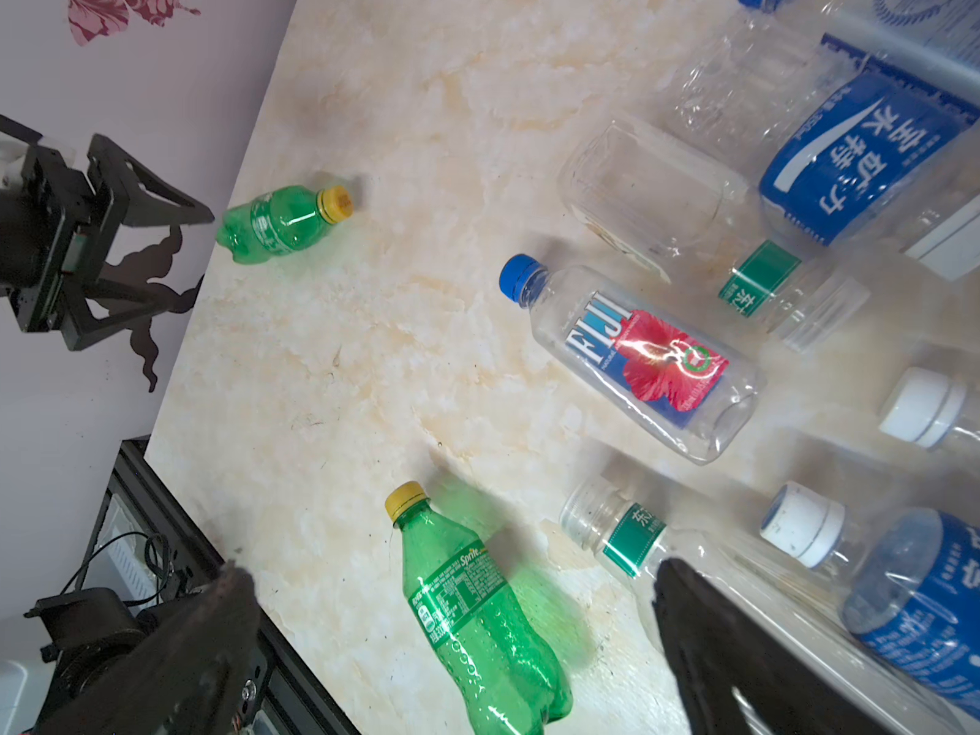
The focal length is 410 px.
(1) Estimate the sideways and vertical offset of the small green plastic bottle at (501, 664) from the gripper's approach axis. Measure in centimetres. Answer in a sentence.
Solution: The in-plane displacement from the gripper axis to the small green plastic bottle at (501, 664) amounts to 2.9 centimetres to the right and 17.4 centimetres down.
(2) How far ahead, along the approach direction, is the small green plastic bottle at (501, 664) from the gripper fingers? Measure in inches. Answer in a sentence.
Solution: The along-axis distance from the fingertips to the small green plastic bottle at (501, 664) works out to 2.9 inches.
